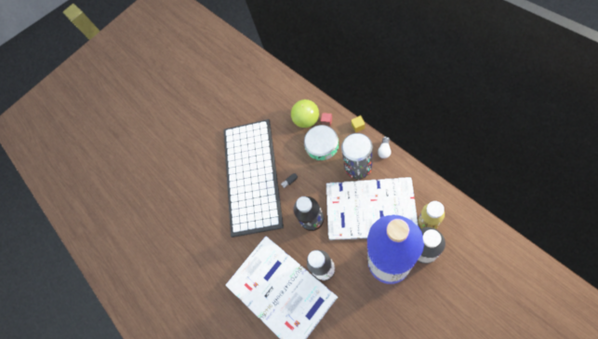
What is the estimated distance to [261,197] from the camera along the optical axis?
3.052ft

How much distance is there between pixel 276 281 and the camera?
84.0 cm

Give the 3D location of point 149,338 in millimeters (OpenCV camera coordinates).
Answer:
(-344, 389, 865)

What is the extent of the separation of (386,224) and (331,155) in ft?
1.217

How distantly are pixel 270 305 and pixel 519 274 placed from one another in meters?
0.514

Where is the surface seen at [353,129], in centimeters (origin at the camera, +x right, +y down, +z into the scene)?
(14.0, -10.1, 97.6)

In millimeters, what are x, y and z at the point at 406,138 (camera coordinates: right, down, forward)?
(435, -126, 1553)

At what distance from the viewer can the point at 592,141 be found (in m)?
0.876

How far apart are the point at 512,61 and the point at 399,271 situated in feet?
1.832

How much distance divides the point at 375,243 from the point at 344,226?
0.262 meters

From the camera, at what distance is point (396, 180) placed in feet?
2.935

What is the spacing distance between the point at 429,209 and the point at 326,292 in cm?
27.4

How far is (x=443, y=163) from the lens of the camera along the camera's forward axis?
58.54 inches

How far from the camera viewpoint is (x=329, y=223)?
883mm

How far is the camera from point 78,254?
97.5cm

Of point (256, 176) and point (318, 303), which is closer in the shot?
point (318, 303)

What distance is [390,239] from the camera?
57.4cm

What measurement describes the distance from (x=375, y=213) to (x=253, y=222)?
28.6 cm

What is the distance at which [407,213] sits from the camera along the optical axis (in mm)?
861
